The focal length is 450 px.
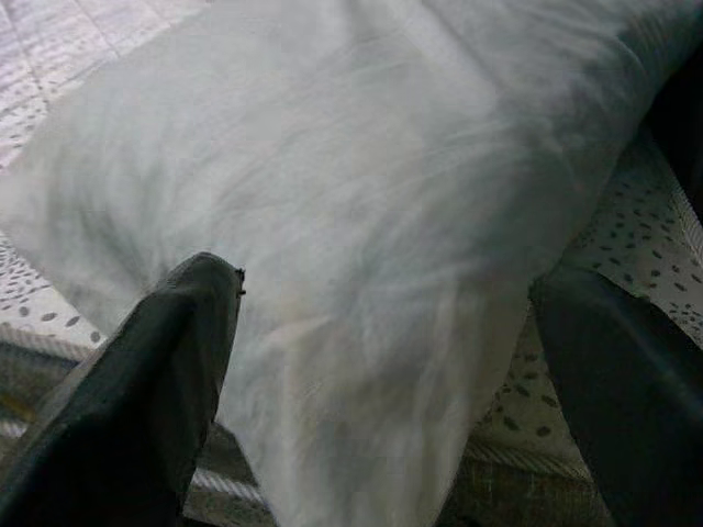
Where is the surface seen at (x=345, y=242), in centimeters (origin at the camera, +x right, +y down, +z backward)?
(-0.2, -0.6, -14.0)

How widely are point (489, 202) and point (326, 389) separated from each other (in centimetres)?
8.4

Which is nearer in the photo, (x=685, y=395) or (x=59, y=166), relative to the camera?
(x=685, y=395)

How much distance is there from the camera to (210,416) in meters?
0.09

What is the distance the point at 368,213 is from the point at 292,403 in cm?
6.2

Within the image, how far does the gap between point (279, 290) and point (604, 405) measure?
9.2 cm

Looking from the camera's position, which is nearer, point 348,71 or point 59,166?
point 348,71

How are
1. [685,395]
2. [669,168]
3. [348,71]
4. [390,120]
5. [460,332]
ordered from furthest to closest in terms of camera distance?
[669,168], [348,71], [390,120], [460,332], [685,395]

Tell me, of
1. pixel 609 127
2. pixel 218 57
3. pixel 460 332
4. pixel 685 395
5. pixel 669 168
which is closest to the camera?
pixel 685 395

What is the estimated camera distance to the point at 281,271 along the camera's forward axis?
141 mm

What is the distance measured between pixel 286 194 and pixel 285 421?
0.07m

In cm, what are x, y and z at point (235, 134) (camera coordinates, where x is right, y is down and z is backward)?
(-4.5, -5.0, -17.7)

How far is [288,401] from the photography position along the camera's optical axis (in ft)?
0.44

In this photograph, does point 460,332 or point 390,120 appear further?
point 390,120

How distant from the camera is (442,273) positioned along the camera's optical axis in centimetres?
14.1

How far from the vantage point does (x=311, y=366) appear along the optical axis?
13.2 centimetres

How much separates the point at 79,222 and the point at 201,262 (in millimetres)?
210

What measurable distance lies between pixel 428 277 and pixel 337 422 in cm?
5.1

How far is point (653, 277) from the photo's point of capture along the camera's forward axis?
0.33 m

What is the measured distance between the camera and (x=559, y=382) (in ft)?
0.30

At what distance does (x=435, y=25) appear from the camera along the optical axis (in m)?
0.22

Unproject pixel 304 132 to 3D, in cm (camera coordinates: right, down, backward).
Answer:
(-1.7, -4.8, -16.8)

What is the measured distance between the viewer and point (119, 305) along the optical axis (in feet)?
0.93
